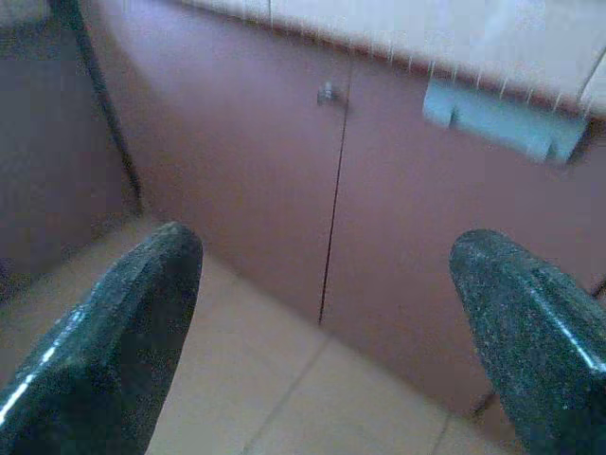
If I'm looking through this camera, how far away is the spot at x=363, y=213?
0.558 m.

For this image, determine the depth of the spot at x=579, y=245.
0.381 m.

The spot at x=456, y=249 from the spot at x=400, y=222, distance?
0.434 m.

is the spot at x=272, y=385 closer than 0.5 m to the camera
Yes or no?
No.

